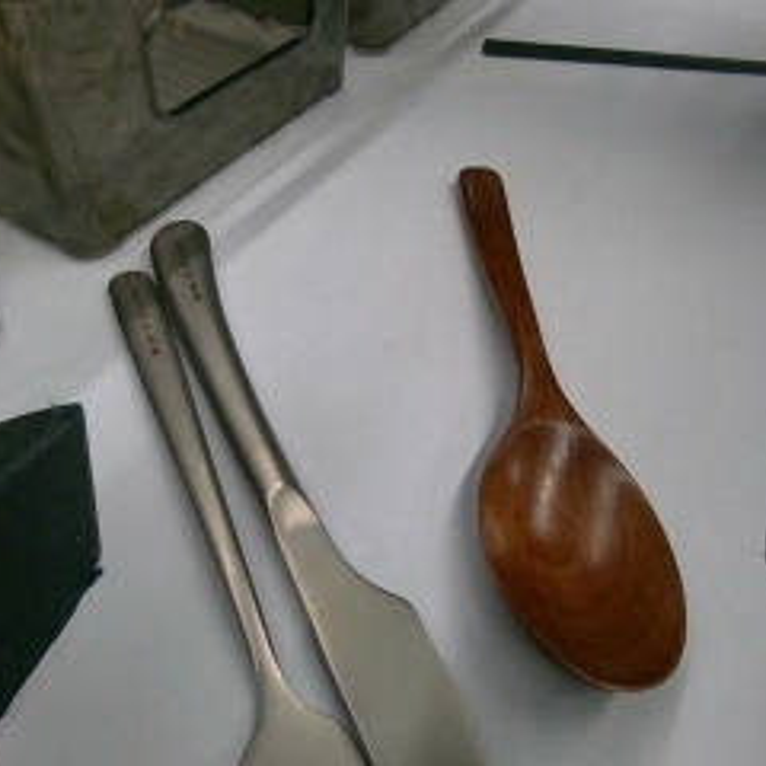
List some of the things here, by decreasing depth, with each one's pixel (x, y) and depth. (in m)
- brown wooden spoon: [576, 547]; 0.148 m
- silver metal knife: [406, 710]; 0.133 m
- silver metal spoon: [288, 732]; 0.130 m

